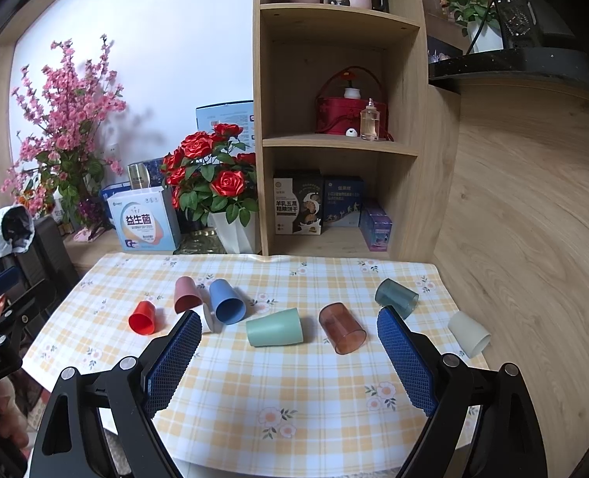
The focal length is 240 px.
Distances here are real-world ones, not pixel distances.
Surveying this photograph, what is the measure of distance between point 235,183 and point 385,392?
1.821 ft

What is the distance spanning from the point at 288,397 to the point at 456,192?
2.152 ft

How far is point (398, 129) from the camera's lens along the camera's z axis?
25.97 inches

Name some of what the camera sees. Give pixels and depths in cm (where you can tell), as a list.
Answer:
- yellow checked tablecloth [291,399]: 35.1 cm
- pink blossom plant [65,146]

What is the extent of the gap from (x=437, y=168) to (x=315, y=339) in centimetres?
55.2

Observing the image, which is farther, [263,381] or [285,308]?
[285,308]

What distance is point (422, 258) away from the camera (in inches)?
28.07

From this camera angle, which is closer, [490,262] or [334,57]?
[490,262]

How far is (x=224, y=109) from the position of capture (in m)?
0.77

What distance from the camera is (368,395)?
35.2cm

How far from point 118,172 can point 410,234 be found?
1164mm

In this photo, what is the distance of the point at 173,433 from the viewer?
265mm

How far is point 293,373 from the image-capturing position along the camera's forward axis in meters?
0.40

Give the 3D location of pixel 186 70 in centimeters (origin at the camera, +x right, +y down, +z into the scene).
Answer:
(-43.8, -71.1, 74.5)

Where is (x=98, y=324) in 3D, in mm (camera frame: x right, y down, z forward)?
(-520, 221, 452)

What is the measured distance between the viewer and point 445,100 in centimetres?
47.1

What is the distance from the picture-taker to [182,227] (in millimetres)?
905

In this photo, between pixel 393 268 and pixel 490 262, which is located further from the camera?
pixel 393 268
